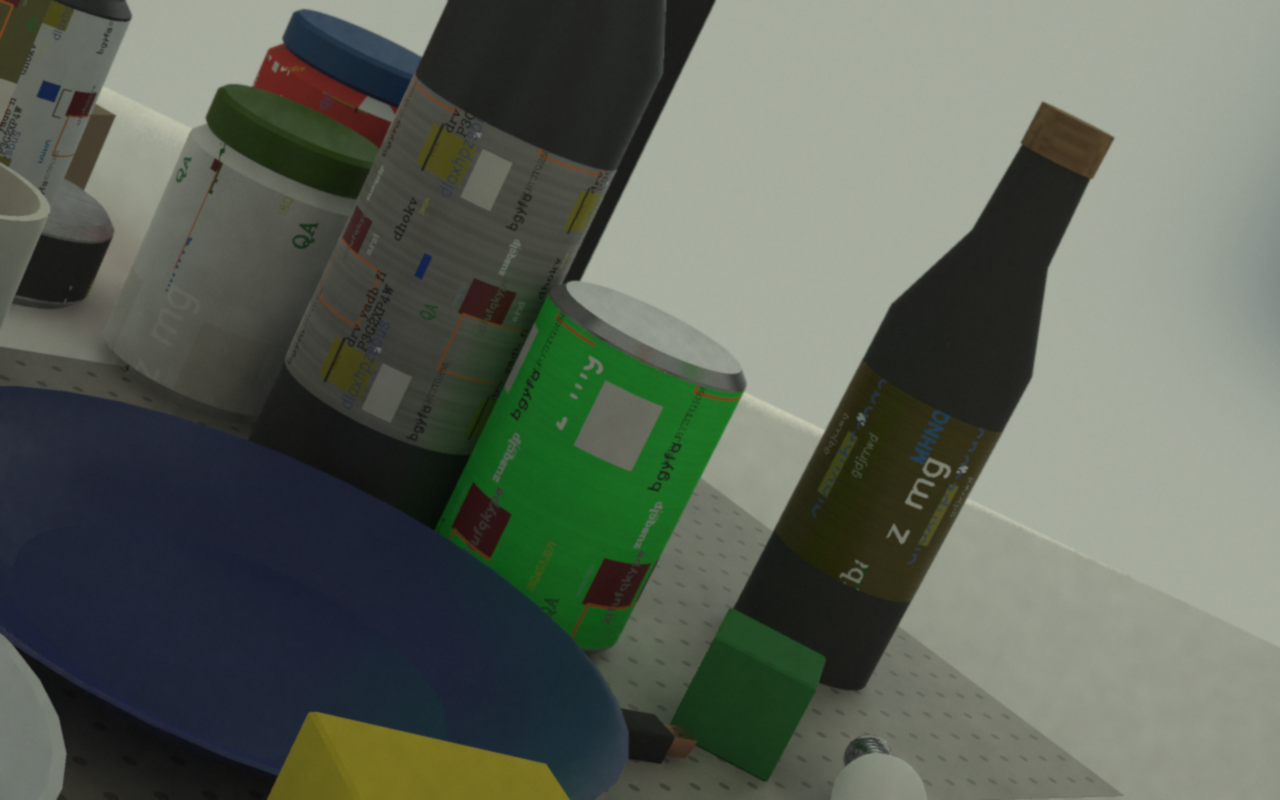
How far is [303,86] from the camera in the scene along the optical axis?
0.912 meters

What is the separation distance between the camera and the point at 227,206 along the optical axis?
80.9 cm

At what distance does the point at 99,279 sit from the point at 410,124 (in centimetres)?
22.4

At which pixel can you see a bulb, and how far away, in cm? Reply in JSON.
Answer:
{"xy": [876, 773], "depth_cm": 72.8}

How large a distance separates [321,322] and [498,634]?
133mm

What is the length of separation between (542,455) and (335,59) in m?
0.236

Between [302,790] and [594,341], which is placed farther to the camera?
[594,341]

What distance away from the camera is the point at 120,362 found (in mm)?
834

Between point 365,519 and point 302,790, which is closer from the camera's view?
point 302,790

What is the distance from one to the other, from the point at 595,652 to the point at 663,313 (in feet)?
0.396

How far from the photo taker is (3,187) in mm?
712

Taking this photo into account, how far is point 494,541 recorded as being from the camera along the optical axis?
0.762m

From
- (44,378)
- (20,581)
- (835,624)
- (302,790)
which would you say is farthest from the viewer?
(835,624)

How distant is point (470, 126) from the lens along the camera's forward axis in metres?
0.748

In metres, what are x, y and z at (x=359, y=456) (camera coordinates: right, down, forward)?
(-0.095, 0.019, 0.773)

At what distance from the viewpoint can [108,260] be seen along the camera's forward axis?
96.0 centimetres

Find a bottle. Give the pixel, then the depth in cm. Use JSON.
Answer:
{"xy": [922, 416], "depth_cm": 84.7}

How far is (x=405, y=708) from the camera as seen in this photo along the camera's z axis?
2.178 feet

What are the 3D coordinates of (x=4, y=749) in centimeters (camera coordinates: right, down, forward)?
(-13.4, 7.4, 48.5)
